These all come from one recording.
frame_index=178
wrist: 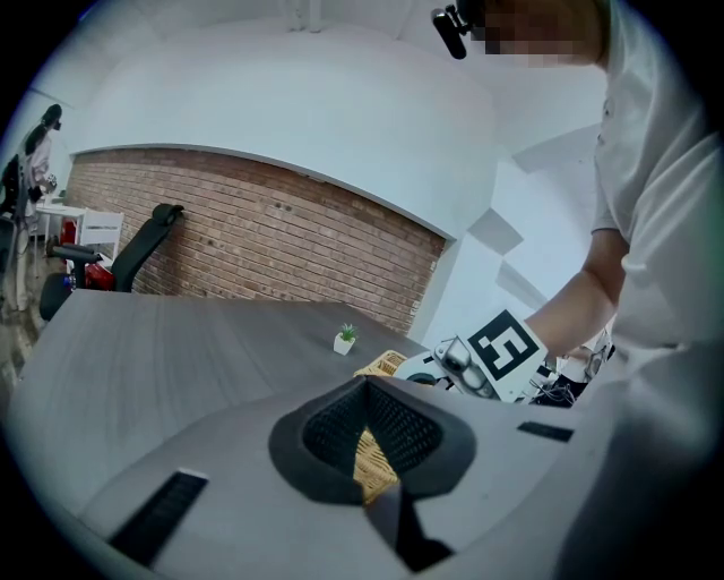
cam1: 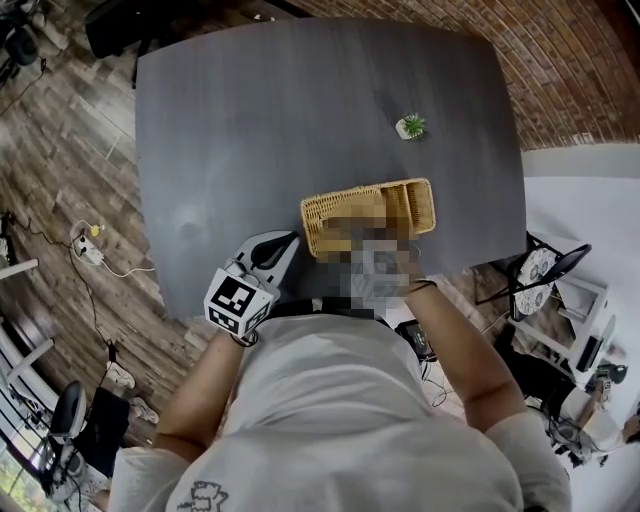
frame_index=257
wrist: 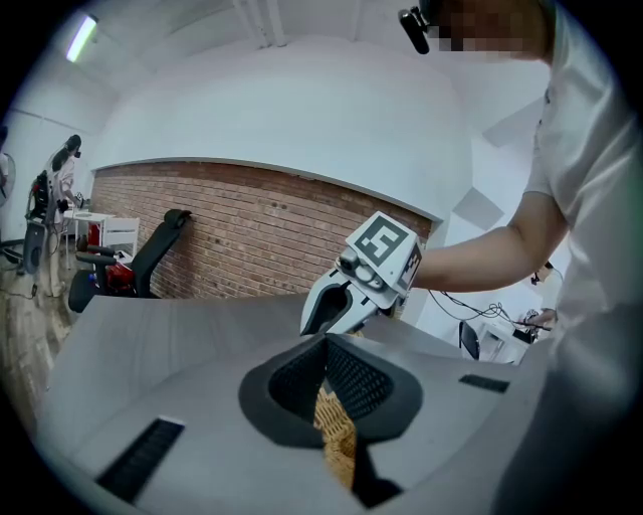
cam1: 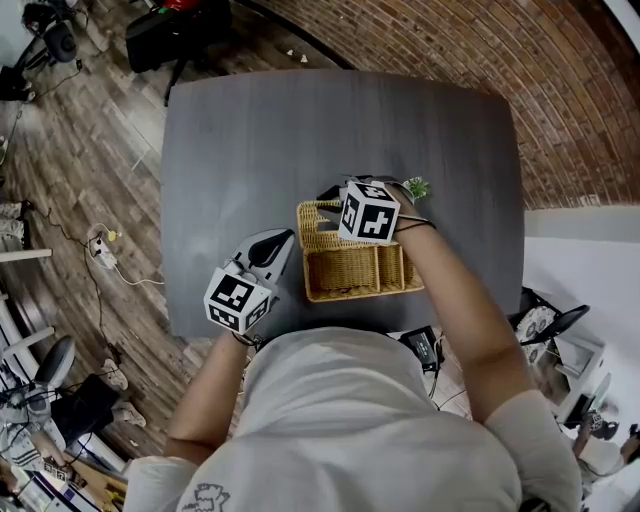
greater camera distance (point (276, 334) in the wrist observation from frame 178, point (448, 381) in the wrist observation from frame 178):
Point (276, 334) in the wrist observation from frame 178
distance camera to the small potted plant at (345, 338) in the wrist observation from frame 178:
20 in
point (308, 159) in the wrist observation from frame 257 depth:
32 in
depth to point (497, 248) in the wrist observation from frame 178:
40 in
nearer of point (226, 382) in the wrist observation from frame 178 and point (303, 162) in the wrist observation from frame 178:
Point (226, 382) in the wrist observation from frame 178
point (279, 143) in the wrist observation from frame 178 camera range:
29 in
